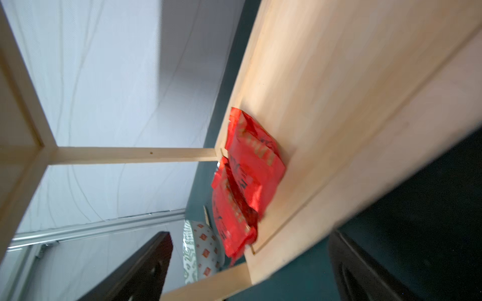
Weighing the red sachet at (258, 167) against the patterned bowl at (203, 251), the one closer to the hand is the red sachet.
